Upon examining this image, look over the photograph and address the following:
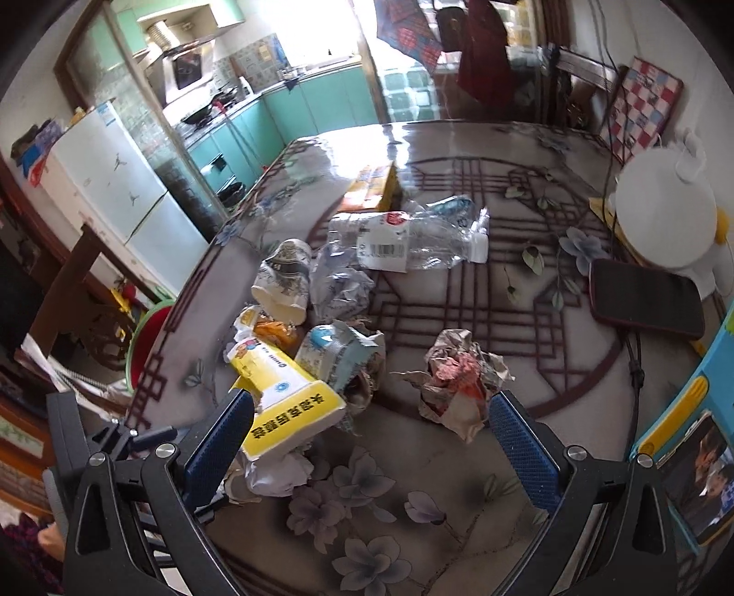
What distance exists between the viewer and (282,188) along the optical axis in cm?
51.1

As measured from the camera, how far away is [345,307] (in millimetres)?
259

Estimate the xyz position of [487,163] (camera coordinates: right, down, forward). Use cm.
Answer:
(20.1, -24.7, 40.2)

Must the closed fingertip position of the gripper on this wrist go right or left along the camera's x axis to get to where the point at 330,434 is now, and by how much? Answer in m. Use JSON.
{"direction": "left", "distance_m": 0.034}

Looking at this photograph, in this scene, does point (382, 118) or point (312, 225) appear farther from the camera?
point (382, 118)

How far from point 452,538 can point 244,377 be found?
0.214 meters

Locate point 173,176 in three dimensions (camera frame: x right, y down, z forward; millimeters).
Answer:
(-1342, -921, 1453)

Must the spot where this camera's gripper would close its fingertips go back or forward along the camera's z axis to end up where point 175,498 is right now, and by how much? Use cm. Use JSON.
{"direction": "back", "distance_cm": 8.4}

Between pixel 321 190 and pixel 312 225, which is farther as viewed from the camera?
pixel 321 190

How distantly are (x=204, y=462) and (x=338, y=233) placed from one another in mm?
255

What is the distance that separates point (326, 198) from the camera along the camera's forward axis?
17.35 inches

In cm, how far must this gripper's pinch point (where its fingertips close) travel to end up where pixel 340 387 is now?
6.6

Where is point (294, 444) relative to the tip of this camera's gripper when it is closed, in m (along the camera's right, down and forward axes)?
(-0.048, 0.049, 0.033)

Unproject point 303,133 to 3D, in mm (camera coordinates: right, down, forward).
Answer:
(-655, -1791, 2418)

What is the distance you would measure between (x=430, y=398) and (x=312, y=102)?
2.823 metres

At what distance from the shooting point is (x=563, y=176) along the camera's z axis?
347mm

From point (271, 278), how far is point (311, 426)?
0.188m

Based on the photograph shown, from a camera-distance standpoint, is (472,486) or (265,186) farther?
(265,186)

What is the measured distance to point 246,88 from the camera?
2.026m

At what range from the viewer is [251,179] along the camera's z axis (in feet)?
6.946

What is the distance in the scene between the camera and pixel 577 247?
27.0 centimetres

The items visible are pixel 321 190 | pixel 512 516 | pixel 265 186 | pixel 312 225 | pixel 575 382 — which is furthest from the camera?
pixel 265 186

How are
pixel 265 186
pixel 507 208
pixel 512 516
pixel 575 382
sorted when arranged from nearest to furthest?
pixel 512 516, pixel 575 382, pixel 507 208, pixel 265 186

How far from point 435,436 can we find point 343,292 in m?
0.150

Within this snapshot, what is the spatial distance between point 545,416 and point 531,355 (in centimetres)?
5.8

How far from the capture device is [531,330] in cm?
23.7

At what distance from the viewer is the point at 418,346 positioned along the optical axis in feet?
0.853
